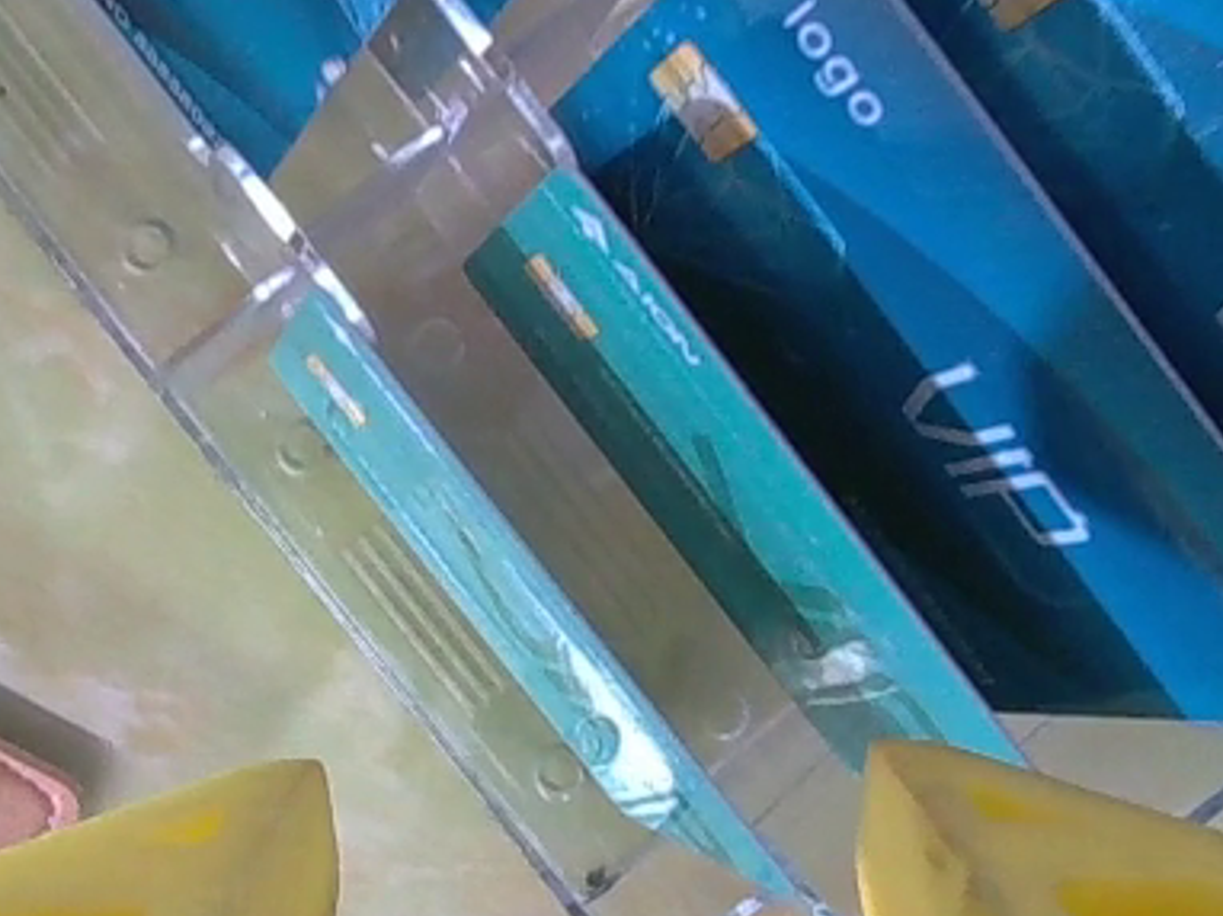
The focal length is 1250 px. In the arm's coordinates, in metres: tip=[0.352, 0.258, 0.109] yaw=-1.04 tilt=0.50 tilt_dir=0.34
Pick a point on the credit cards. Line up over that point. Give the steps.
Credit cards: at (1077, 382)
Where the gripper would land: (526, 602)
Error right in the image ≈ 0.044 m
Error up in the image ≈ 0.031 m
Image right, in the arm's axes = (cos(yaw), sin(yaw)) = (cos(-1.04), sin(-1.04)) = (0.506, -0.862)
Image up, in the arm's axes = (-sin(yaw), cos(yaw)) = (0.862, 0.506)
Move = error right × image right + error up × image up = 0.044 × (0.506, -0.862) + 0.031 × (0.862, 0.506) = (0.049, -0.022) m
Goal = tip + move = (0.352, 0.258) + (0.049, -0.022) = (0.401, 0.236) m
Length of the move = √(0.049² + (-0.022)²) = 0.054 m
Lined up already (within 0.02 m)? 0.054 ≥ 0.02, so no
